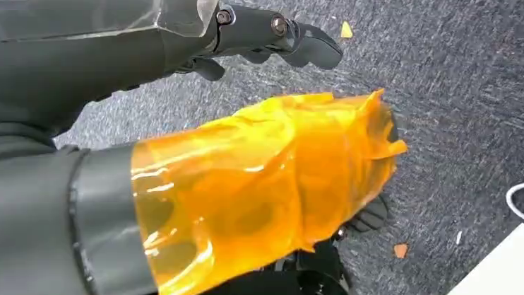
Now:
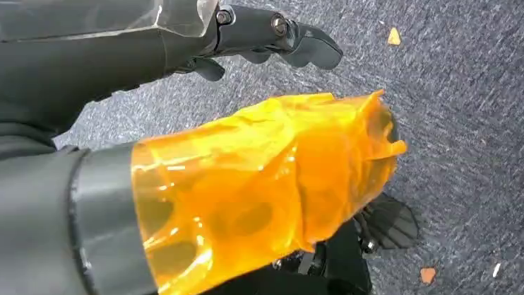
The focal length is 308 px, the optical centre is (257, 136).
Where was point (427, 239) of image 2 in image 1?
[396, 218]
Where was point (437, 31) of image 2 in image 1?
[384, 21]
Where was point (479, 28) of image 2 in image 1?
[421, 16]
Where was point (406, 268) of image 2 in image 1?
[381, 247]
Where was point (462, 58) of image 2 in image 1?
[410, 45]
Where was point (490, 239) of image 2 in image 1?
[451, 210]
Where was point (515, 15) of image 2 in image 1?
[451, 2]
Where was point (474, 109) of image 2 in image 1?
[425, 92]
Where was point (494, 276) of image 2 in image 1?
[458, 243]
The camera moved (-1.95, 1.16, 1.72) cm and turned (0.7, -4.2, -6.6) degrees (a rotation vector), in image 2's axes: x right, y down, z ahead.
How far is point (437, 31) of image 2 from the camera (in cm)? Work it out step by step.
Same point in image 1: (384, 21)
Lens distortion: small
Without the rotation = (384, 21) rotated by (-0.7, 4.2, 6.6) degrees = (423, 38)
Disparity in x = 423 - 437 = -14 px
Pixels from centre = 423 - 257 = 166 px
Depth = (focal length × move right - pixels from centre × move ahead) / disparity = (308 × (-1.95) - 166 × 1.72) / (-14) = (-600.6 - 285.52) / (-14) = -886.12 / (-14) = 63.3 cm
